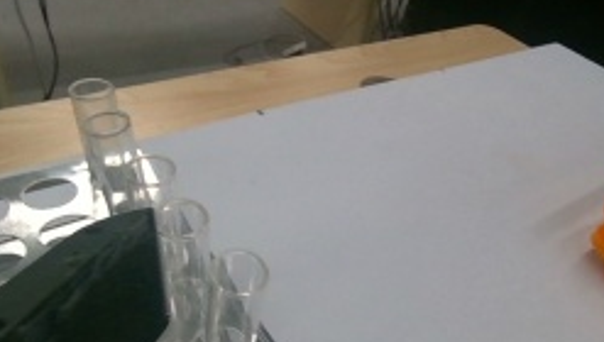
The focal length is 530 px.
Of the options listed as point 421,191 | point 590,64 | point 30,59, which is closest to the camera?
point 421,191

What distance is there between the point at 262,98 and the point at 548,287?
0.920 ft

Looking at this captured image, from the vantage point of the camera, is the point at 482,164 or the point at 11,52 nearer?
the point at 482,164

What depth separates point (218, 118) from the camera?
436 millimetres

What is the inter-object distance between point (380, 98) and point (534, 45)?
1.08m

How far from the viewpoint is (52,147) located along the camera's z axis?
0.39 metres

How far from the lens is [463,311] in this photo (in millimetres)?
275

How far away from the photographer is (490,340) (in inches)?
10.27

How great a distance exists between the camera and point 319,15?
2153mm

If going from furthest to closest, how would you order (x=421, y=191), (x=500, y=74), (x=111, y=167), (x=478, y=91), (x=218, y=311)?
(x=500, y=74)
(x=478, y=91)
(x=421, y=191)
(x=111, y=167)
(x=218, y=311)

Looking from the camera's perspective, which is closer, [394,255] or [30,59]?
[394,255]

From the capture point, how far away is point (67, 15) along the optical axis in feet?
6.87

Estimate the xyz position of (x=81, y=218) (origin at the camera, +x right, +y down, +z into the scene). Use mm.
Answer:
(-79, 18, 200)

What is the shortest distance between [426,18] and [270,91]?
1.14 meters

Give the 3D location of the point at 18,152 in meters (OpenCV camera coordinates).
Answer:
(-0.187, -0.011, 0.376)

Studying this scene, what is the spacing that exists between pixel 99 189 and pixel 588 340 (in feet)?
0.83

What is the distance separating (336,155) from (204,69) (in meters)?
1.58

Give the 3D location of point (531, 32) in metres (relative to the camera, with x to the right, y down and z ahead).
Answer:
(0.595, -0.357, 1.348)

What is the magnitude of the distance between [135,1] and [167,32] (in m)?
0.31

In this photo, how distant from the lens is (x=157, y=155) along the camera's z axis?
0.35m

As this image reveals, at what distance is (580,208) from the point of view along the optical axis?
14.11 inches

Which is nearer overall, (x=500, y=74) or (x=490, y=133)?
(x=490, y=133)

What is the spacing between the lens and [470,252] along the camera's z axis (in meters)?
0.31
